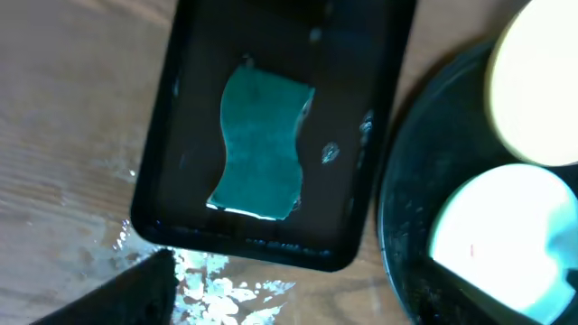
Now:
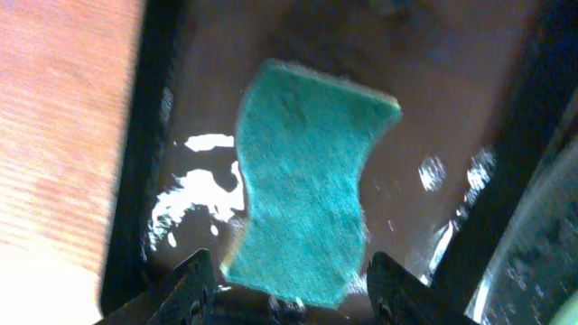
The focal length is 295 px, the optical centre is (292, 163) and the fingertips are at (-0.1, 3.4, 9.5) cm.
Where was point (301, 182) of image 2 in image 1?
[260, 137]
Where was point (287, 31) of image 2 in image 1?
[251, 49]
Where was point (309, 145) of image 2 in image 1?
[264, 114]
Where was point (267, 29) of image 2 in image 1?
[239, 48]
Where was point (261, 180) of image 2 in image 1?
[235, 136]
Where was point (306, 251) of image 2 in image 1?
[264, 181]
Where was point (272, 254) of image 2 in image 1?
[242, 184]
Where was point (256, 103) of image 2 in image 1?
[232, 89]
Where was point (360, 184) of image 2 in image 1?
[297, 142]
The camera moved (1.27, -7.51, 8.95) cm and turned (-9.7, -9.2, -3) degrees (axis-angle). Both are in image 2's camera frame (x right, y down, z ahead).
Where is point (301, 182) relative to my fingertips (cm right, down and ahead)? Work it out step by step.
Match in image 1: (260, 137)
Lens distortion: small
Without the rotation = (260, 137) rotated by (9.7, 9.2, 3) degrees = (310, 85)
Disparity in y = 85 − 182 = -97 px
Pixels from centre = 85 − 163 = -78 px
Depth = (focal length × move down − pixels from centre × move ahead) ÷ disparity = (295 × (-7.51) − (-78) × 8.95) ÷ (-97) = (-2215.45 − (-698.1)) ÷ (-97) = -1517.35 ÷ (-97) = 15.6 cm
Right of the camera = (x − centre x) × depth ÷ focal length = (301 − 292) × 15.6 ÷ 295 = 0.5 cm
Down from the camera = (y − centre y) × depth ÷ focal length = (182 − 163) × 15.6 ÷ 295 = 1.0 cm
Offset = (right, down, depth) − fingertips = (0.5, 1.0, 15.6) − (-0.1, 3.4, 9.5) = (0.6, -2.4, 6.1) cm
If I closed now, would that point be between the fingertips? no
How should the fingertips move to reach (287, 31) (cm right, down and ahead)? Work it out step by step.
Match in image 1: (251, 49)
Lens distortion: small
Without the rotation = (251, 49) rotated by (9.7, 9.2, 3) degrees = (305, -13)
Disparity in y = -13 − 31 = -44 px
Pixels from centre = -13 − 163 = -176 px
Depth = (focal length × move down − pixels from centre × move ahead) ÷ disparity = (295 × (-7.51) − (-176) × 8.95) ÷ (-44) = (-2215.45 − (-1575.2)) ÷ (-44) = -640.25 ÷ (-44) = 14.6 cm
Right of the camera = (x − centre x) × depth ÷ focal length = (287 − 292) × 14.6 ÷ 295 = -0.2 cm
Down from the camera = (y − centre y) × depth ÷ focal length = (31 − 163) × 14.6 ÷ 295 = -6.5 cm
Offset = (right, down, depth) − fingertips = (-0.2, -6.5, 14.6) − (-0.1, 3.4, 9.5) = (-0.1, -9.9, 5.1) cm
If I closed now, would that point be between the fingertips? no
